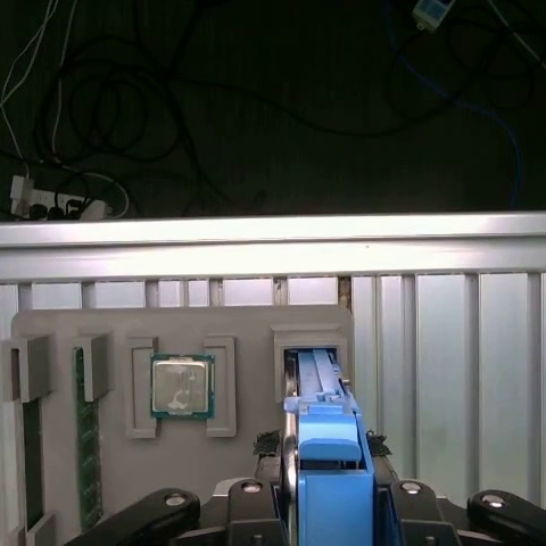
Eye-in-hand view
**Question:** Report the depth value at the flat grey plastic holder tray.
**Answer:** Somewhere near 26.9 centimeters.

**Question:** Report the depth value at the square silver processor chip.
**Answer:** Somewhere near 25.7 centimeters.

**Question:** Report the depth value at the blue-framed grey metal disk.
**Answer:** Somewhere near 12.0 centimeters.

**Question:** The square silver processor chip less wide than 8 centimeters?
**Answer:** yep

